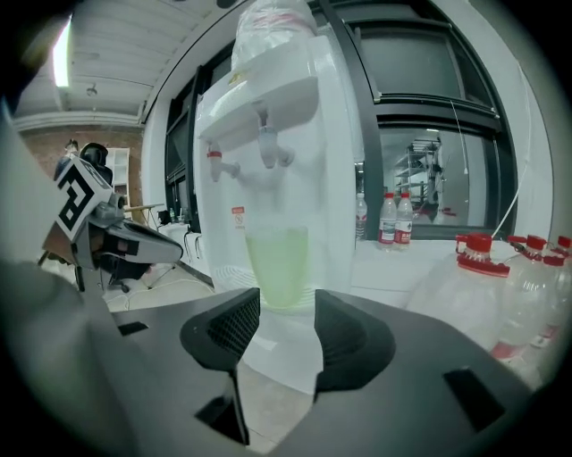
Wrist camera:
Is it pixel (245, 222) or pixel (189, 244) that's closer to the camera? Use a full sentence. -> From the camera's viewpoint, the closer of pixel (245, 222) and pixel (189, 244) is pixel (245, 222).
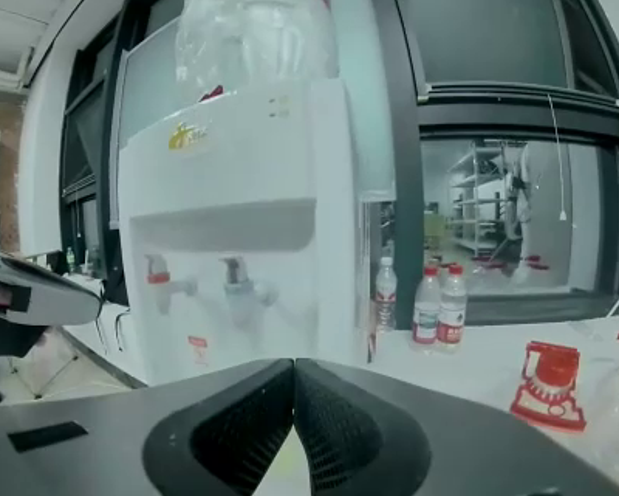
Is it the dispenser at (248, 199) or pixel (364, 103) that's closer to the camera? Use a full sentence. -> From the camera's viewpoint, the closer of the dispenser at (248, 199) and pixel (364, 103) is the dispenser at (248, 199).
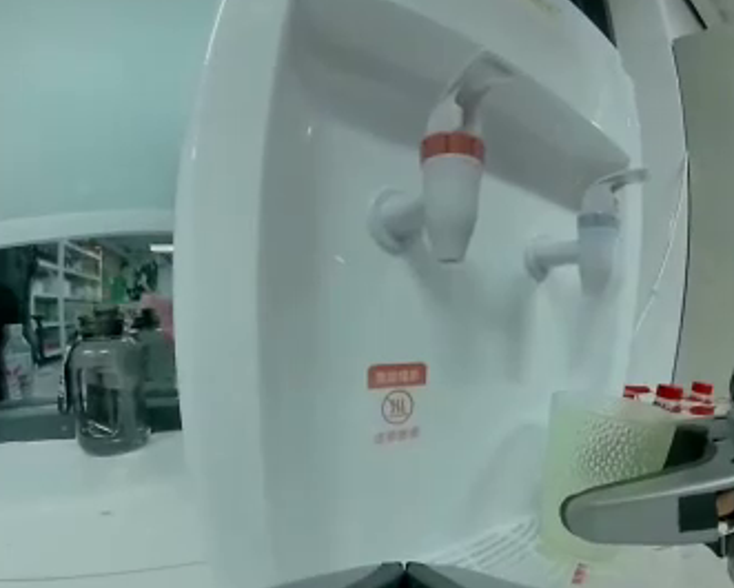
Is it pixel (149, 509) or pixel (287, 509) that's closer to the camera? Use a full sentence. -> From the camera's viewpoint, the closer of pixel (149, 509) and pixel (287, 509) is pixel (287, 509).
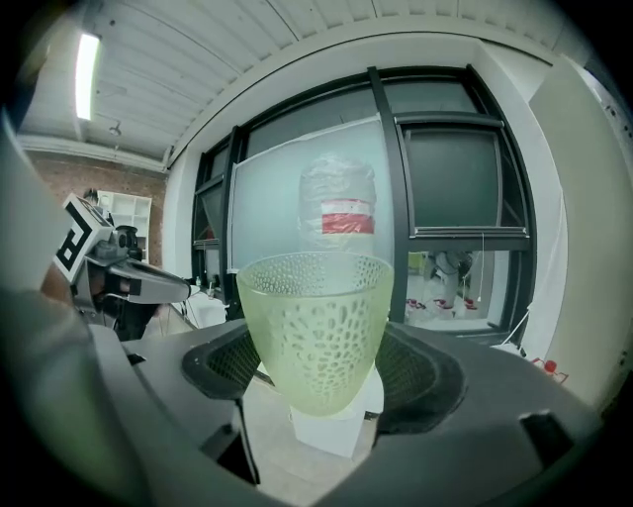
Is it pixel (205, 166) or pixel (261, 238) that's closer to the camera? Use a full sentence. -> From the camera's viewpoint, the closer of pixel (205, 166) and pixel (261, 238) is pixel (261, 238).
